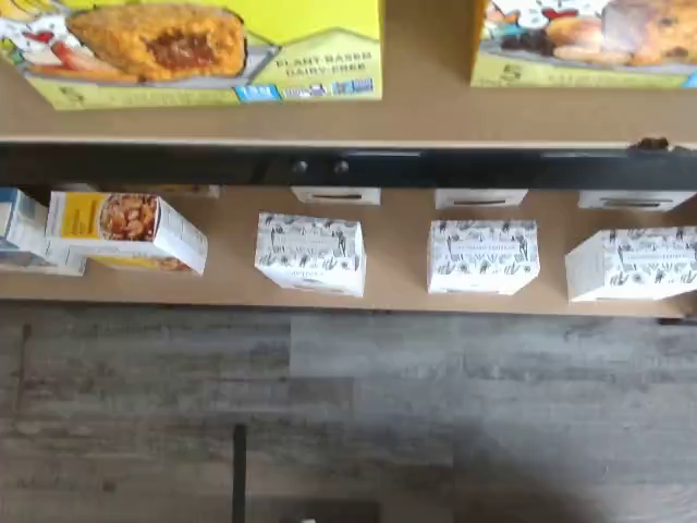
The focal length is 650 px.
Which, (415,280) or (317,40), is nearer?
(317,40)

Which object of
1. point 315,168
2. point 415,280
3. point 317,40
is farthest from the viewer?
point 415,280

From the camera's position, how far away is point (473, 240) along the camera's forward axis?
0.769 meters

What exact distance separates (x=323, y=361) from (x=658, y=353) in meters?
0.499

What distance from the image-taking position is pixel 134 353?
1039 mm

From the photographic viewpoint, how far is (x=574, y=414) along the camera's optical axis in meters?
0.973

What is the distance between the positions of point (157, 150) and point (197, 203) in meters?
0.699

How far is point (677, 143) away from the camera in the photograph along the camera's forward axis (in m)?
0.293

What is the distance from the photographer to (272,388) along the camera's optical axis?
1013 mm

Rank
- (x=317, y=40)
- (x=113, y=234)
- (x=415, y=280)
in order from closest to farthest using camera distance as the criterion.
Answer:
(x=317, y=40) → (x=113, y=234) → (x=415, y=280)

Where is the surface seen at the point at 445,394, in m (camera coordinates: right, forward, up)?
(0.133, 0.991, -0.183)

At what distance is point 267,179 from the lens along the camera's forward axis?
1.165 feet

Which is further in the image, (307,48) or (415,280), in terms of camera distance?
(415,280)

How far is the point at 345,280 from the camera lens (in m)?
0.822

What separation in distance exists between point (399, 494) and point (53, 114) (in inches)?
31.33

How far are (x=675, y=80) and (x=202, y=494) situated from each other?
0.900m

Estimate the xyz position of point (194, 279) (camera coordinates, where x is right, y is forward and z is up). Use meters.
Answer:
(-0.244, 0.980, -0.009)

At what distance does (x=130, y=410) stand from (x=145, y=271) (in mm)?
220

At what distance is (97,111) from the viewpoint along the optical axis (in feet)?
1.028

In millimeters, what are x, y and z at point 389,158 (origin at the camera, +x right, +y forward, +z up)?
(15, 320, 56)

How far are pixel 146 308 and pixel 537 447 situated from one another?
63.8cm

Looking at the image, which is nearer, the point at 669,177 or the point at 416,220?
the point at 669,177

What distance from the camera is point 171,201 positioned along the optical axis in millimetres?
1002
